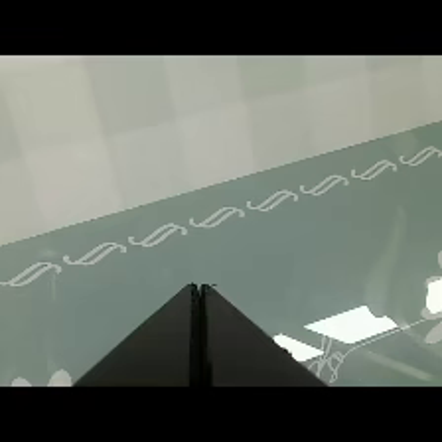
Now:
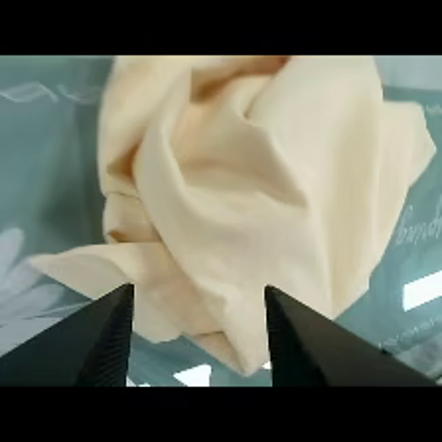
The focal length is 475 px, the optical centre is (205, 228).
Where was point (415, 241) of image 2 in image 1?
out of view
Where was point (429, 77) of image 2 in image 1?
out of view
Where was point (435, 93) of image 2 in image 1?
out of view
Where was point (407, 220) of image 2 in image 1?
out of view
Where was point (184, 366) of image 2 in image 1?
out of view
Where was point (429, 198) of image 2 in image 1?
out of view
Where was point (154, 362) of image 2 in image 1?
out of view
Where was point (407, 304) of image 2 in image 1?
out of view
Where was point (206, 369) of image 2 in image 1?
out of view
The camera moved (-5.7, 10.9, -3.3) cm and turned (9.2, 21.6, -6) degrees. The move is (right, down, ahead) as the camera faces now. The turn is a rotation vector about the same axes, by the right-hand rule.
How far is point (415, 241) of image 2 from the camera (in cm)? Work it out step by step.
Match in image 1: out of view, so can't triangulate
Depth: about 50.7 cm
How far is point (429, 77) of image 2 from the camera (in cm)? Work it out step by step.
Match in image 1: out of view, so can't triangulate
Depth: about 47.9 cm
